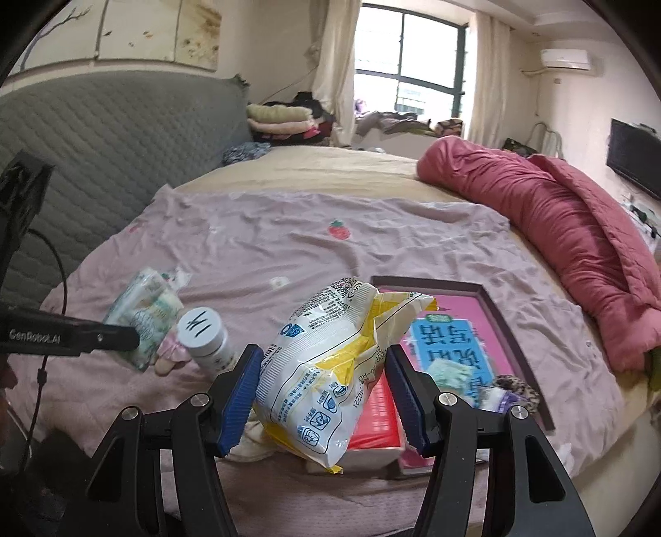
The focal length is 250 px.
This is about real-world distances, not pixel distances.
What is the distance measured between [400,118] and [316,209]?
2707 mm

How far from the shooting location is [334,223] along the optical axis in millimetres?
626

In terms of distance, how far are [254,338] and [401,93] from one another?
12.646 ft

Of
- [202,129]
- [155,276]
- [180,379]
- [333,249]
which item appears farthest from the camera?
[202,129]

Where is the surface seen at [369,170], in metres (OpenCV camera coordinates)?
(0.222, -0.568, 1.196)

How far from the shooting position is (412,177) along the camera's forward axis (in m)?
1.162

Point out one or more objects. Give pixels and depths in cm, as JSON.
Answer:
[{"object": "bottle", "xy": [205, 337], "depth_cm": 22.0}]

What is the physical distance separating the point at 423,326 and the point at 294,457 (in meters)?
0.264

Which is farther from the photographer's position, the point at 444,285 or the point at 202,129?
the point at 202,129

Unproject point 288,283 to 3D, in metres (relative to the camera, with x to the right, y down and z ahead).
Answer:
(-0.064, 0.002, 0.439)

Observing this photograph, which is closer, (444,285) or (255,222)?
(444,285)

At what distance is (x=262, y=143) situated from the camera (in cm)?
158.6

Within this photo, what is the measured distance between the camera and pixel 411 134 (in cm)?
254.0

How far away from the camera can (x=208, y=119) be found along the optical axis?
3.546ft

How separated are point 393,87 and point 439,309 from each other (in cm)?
370.4

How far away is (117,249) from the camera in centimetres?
48.0

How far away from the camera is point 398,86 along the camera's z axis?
2.711 meters

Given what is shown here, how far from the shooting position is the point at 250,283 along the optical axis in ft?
1.409
